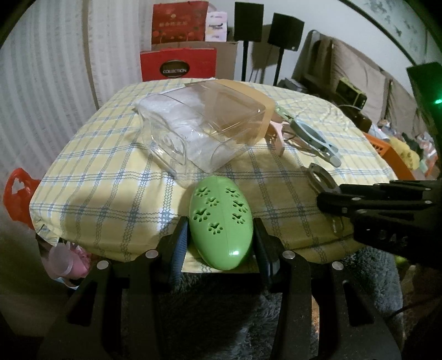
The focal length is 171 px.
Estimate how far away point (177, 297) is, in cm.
8.3
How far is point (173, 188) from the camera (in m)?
0.15
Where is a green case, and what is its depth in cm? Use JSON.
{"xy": [221, 224], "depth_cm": 9.9}
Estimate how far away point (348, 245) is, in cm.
11.1
